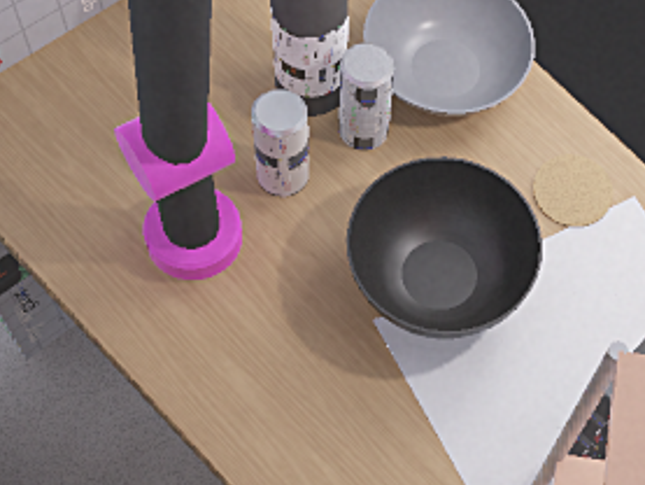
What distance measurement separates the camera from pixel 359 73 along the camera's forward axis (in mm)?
1266

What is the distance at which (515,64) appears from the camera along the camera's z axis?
1394mm

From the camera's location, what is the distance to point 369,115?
1311mm

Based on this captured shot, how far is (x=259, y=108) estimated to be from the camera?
1247mm

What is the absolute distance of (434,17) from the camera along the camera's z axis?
4.723 feet

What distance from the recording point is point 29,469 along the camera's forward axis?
1.899 m

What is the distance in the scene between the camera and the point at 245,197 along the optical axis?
1357 millimetres
